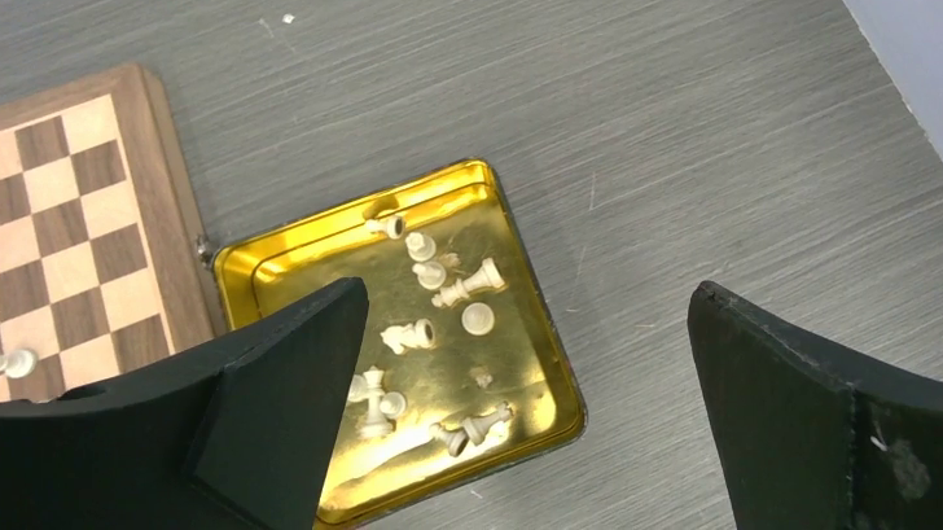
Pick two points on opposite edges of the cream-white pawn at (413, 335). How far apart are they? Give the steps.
Actual size ≈ 3.2 cm
Edges: (384, 343), (433, 331)
Size in the image = √((433 - 384)² + (343 - 331)²) = 50 px
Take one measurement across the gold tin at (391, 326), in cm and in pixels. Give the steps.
Actual size ≈ 18.0 cm
Edges: (345, 204), (453, 486)
Size in the image = √((453 - 345)² + (486 - 204)²) = 302 px
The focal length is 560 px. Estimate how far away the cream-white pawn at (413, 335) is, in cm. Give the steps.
Distance = focal length × actual size / size in the image = 560 × 3.2 / 50 = 35.8 cm
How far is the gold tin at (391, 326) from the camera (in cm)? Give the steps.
Distance = focal length × actual size / size in the image = 560 × 18.0 / 302 = 33.4 cm
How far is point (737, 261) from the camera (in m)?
0.370
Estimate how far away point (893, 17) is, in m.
0.403
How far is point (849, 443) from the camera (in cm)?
7.4
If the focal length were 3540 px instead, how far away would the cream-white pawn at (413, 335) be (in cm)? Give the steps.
Distance = focal length × actual size / size in the image = 3540 × 3.2 / 50 = 226.6 cm
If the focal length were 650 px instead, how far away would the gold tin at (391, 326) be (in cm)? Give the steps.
Distance = focal length × actual size / size in the image = 650 × 18.0 / 302 = 38.7 cm
